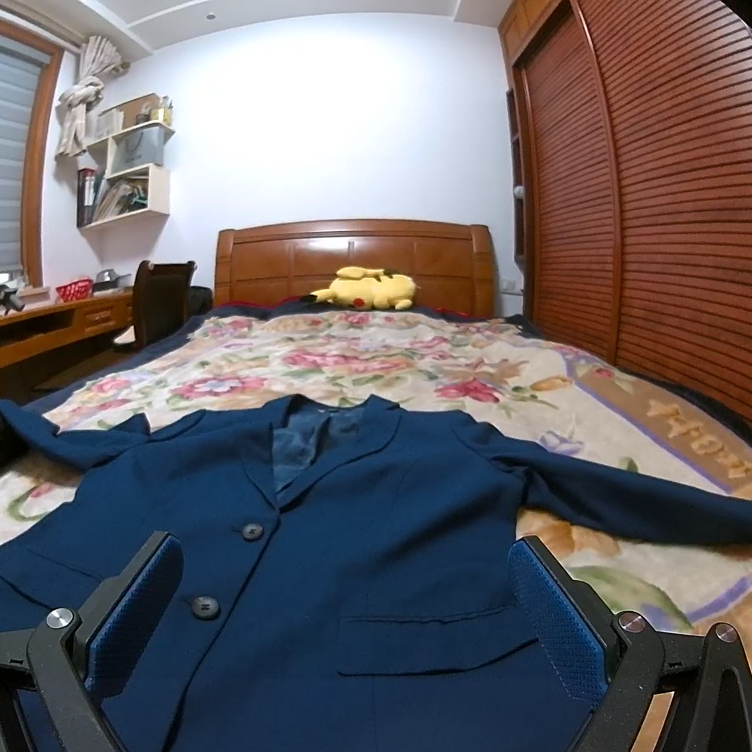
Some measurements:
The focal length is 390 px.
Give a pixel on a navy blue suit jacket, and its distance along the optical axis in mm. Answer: column 343, row 511, 359 mm
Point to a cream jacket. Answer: Not in this picture.
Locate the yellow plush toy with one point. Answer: column 368, row 289
